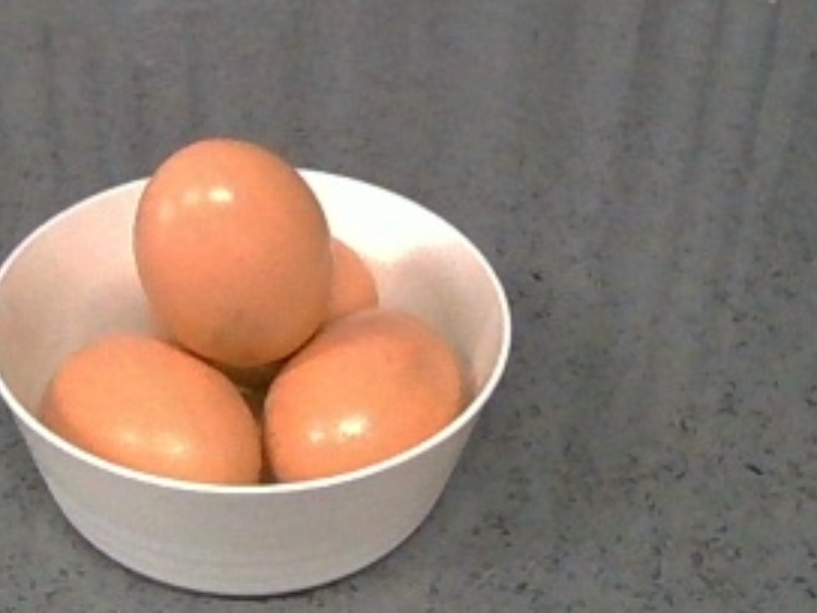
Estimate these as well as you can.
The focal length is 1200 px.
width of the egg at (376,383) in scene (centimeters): 4.5
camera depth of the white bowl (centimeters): 29.6
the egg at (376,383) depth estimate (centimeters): 25.6
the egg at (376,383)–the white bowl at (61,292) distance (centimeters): 8.6
